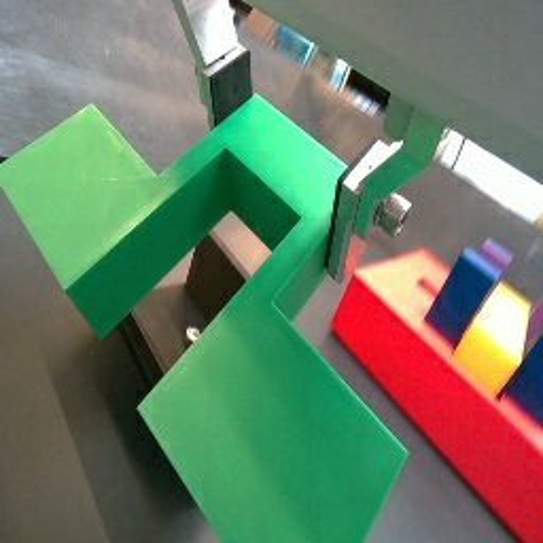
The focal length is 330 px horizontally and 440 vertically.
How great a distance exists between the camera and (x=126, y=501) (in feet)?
0.488

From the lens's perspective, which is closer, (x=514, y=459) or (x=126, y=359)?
(x=126, y=359)

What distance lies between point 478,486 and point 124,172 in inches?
11.56

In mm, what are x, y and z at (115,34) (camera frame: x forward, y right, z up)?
(366, -167, 198)

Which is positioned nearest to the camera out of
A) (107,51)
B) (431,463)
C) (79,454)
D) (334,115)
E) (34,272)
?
(79,454)

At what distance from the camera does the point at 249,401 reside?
91mm

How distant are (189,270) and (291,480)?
192mm

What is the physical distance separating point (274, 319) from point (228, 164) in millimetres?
61

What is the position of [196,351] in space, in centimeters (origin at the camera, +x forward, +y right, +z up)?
(9.7, -2.0, -1.8)

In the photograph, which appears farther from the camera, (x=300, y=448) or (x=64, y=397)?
(x=64, y=397)

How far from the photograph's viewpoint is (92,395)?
0.176 meters

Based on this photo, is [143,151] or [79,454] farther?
[143,151]

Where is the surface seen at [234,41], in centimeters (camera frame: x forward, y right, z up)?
(13.5, -1.3, 7.1)

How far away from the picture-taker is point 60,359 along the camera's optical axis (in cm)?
18.2

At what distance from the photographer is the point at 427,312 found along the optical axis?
296mm

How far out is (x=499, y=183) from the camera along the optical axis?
0.608 metres

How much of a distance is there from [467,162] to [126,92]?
0.605 m

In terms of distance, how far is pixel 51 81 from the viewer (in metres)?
0.308

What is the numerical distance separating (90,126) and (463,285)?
0.283 meters

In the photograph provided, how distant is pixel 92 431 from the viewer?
0.535 ft

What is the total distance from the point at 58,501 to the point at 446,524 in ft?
0.764

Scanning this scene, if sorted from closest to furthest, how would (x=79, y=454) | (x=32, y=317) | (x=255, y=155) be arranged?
1. (x=255, y=155)
2. (x=79, y=454)
3. (x=32, y=317)

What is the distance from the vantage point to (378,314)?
11.55 inches
